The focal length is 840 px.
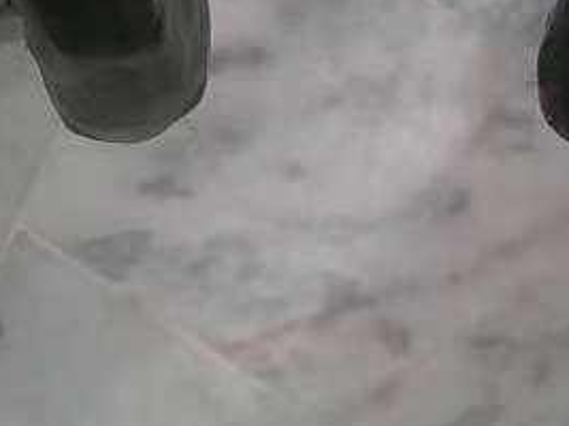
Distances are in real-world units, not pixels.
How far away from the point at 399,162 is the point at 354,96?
6.0cm

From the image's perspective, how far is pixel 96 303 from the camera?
622mm

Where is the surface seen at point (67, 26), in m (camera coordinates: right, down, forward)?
(-0.018, -0.015, 0.069)

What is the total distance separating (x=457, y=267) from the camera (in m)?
0.645

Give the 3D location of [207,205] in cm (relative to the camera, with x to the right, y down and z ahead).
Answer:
(-5.6, -0.6, 62.2)

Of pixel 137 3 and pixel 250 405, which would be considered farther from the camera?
pixel 250 405

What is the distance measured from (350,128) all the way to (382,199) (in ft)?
0.192

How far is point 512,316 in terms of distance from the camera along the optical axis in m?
0.652

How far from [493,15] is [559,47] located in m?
0.563

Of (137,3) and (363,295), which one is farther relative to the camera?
(363,295)

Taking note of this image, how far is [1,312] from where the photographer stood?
0.617 meters

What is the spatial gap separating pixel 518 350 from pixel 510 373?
1.9cm

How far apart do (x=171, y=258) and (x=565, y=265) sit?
11.93 inches

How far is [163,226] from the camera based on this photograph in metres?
0.621

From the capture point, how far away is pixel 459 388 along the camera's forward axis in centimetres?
65.3

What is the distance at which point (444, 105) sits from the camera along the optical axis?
2.071 ft

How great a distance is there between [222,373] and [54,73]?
0.571 meters

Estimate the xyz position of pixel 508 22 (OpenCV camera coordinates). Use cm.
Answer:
(17.2, -14.7, 62.9)

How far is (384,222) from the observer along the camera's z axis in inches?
25.03

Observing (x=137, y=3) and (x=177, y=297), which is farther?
(x=177, y=297)

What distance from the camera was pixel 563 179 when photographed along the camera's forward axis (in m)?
0.647
